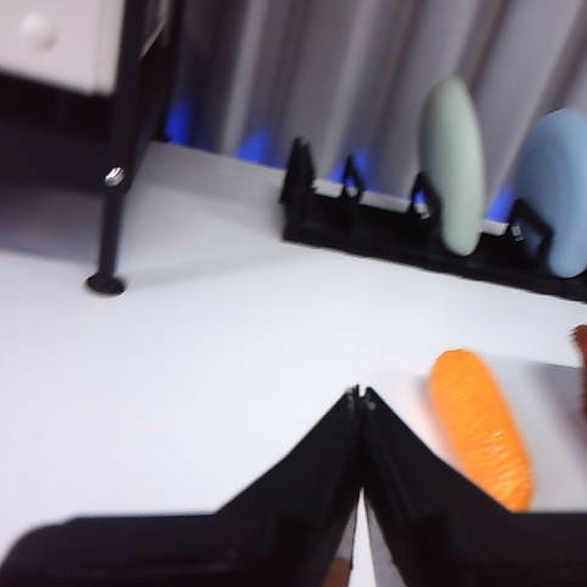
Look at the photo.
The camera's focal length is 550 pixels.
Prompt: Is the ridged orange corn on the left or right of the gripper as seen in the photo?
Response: right

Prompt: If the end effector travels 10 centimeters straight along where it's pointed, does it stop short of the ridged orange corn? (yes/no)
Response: yes

